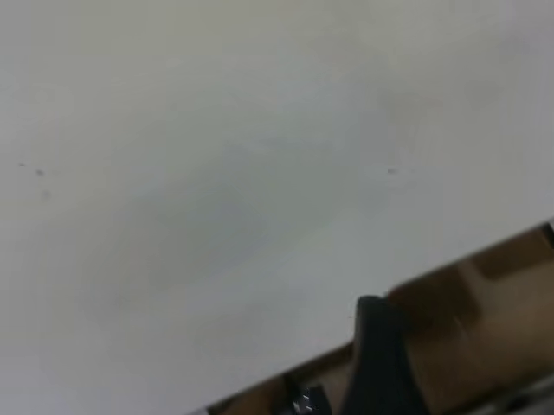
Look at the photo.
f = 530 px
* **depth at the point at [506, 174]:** 44 cm.
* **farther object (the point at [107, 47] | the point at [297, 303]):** The point at [107, 47].
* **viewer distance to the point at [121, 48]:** 48 cm.
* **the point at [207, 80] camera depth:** 47 cm.
